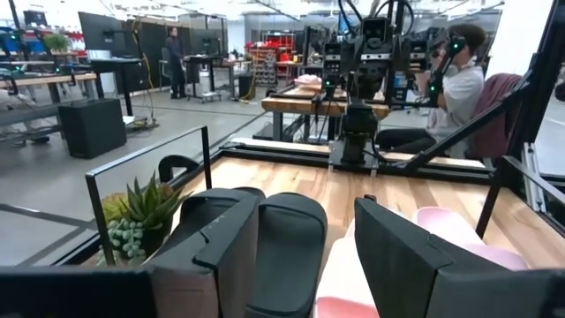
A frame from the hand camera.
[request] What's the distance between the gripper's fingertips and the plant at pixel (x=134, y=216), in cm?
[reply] Around 34.9 cm, I'd say.
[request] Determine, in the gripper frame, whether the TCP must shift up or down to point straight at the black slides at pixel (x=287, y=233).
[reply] It's down.
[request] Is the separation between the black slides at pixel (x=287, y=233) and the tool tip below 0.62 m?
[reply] Yes
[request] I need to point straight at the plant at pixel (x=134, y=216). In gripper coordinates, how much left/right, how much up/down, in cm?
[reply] It's 21.2 cm left and 14.5 cm down in the gripper's frame.
